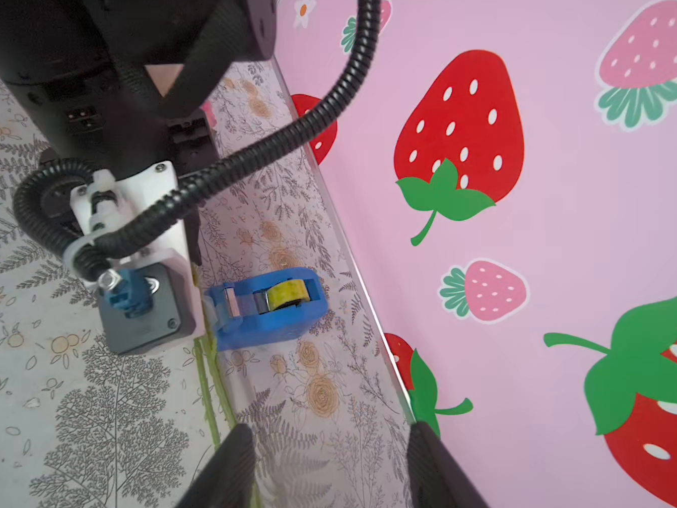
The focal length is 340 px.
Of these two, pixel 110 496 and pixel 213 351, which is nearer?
pixel 110 496

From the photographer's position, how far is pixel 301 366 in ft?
1.177

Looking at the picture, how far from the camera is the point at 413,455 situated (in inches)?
3.57

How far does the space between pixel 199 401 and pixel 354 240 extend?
319 millimetres

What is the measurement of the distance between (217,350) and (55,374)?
0.113 m

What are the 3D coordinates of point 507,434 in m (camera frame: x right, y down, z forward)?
(0.186, 0.185, 0.378)

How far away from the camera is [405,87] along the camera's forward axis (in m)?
0.476

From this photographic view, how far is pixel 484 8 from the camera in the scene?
401 millimetres

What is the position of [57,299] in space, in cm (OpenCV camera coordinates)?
(-21.2, 3.2, 25.0)

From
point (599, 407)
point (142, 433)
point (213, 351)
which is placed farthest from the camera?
point (599, 407)

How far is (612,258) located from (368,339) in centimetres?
26.7

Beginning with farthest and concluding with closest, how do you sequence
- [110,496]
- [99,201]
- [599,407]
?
1. [599,407]
2. [110,496]
3. [99,201]

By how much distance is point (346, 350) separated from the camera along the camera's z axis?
0.410 meters

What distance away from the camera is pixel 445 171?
43.3 cm

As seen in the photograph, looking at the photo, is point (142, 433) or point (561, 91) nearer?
point (142, 433)

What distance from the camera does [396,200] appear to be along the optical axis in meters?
0.482

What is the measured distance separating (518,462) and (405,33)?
20.44 inches

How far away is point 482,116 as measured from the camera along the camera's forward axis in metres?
0.402

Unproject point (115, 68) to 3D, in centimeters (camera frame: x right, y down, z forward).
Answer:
(-8.8, -6.8, 13.1)

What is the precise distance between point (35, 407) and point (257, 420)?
158mm

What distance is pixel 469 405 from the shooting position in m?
0.406

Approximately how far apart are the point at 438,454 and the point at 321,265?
0.377 metres

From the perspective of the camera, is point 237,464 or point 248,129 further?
point 248,129
